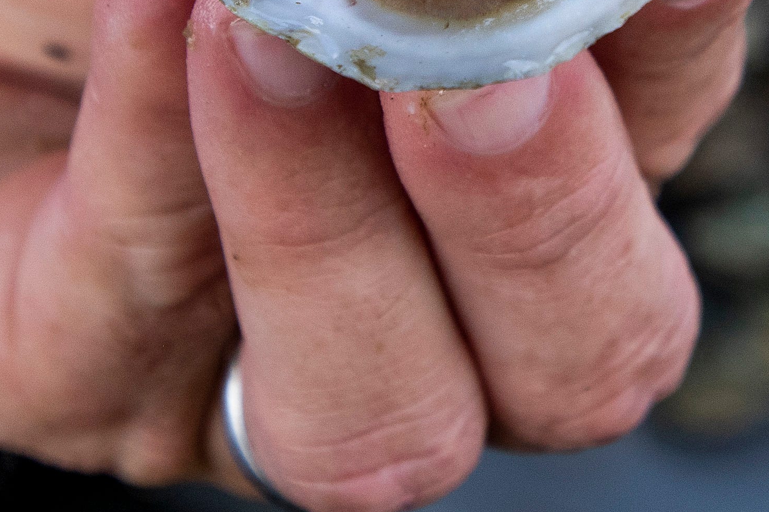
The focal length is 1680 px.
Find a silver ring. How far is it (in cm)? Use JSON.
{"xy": [241, 437], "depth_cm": 18.2}
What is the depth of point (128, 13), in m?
0.15
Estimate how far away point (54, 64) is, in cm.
20.4
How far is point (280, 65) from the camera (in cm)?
14.1
